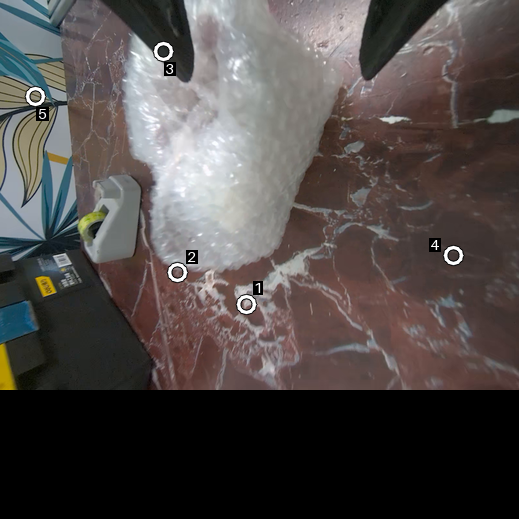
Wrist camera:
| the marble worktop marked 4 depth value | 11.4 cm |
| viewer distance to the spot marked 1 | 22.0 cm |
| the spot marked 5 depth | 52.5 cm |
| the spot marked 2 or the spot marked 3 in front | the spot marked 3 |
